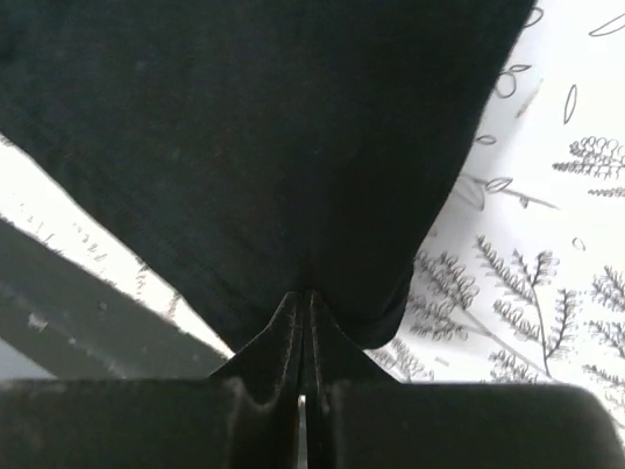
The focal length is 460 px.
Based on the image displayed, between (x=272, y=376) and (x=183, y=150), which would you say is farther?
(x=183, y=150)

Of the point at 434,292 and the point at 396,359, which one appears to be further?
the point at 396,359

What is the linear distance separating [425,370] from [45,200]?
0.175 metres

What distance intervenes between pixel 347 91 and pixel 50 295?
0.684 ft

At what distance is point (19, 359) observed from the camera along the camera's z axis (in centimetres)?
30.5

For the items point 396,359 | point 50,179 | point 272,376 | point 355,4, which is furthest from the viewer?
point 50,179

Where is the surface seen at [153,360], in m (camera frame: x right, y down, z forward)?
(-0.082, 0.064, 0.231)

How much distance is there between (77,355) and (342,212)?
0.701ft

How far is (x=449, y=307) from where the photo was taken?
141mm

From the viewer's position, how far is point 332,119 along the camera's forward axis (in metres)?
0.119

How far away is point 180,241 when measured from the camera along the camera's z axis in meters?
0.166

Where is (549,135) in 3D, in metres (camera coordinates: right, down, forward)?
(0.055, -0.023, 0.106)

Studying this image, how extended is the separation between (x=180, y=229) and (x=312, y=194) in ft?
0.188

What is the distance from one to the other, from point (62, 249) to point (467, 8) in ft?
0.659

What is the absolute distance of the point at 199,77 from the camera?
0.131 meters

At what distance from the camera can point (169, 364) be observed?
0.745 ft

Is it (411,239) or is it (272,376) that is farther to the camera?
(411,239)

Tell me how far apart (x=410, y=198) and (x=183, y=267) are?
9.1 cm

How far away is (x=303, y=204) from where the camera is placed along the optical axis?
135 mm

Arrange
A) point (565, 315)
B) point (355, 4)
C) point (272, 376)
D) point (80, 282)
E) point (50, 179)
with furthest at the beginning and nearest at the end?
point (80, 282) > point (50, 179) > point (565, 315) > point (355, 4) > point (272, 376)

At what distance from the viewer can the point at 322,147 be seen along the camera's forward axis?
0.124 m

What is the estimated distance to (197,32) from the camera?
0.125m

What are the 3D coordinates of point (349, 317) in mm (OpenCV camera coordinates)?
(12, 26, 145)
